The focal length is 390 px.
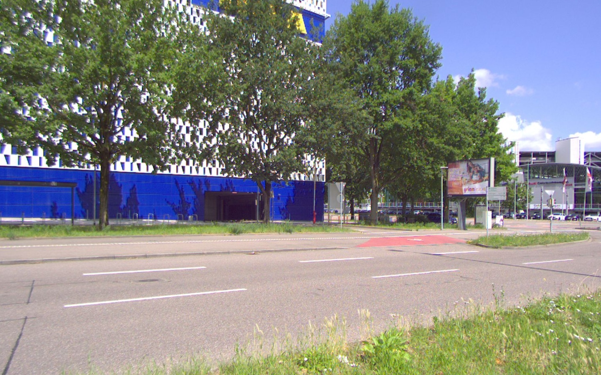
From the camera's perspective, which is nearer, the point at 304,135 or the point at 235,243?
the point at 235,243

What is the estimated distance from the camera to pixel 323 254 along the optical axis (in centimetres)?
1330

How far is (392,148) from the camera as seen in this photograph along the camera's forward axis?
3436 cm

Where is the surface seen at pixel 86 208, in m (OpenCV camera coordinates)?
(-18.41, 1.72, 32.73)

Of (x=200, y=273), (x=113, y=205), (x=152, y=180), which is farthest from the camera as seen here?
(x=152, y=180)

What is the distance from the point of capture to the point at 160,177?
3683 cm

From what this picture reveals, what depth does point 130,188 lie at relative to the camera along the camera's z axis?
1380 inches

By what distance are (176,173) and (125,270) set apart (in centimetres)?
3008

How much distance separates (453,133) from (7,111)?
32.1 meters

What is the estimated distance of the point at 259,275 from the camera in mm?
8627

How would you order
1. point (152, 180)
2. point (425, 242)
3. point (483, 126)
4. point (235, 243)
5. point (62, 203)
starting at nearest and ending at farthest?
point (235, 243), point (425, 242), point (62, 203), point (152, 180), point (483, 126)

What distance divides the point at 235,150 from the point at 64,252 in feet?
56.7

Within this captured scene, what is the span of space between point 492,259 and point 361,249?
484 centimetres

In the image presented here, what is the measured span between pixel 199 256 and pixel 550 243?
1773 cm

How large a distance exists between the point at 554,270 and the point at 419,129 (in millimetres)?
24785

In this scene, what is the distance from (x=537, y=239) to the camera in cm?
2037

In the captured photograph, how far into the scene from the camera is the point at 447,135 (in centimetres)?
3588

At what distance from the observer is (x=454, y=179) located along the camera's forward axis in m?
32.3

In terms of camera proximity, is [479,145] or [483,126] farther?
[483,126]

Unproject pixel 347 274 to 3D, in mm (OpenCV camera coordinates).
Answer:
(1040, 1893, 8875)

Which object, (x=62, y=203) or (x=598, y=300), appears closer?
(x=598, y=300)

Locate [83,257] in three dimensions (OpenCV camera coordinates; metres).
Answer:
(-6.69, 2.08, 11.64)

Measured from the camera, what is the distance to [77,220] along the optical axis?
1115 inches
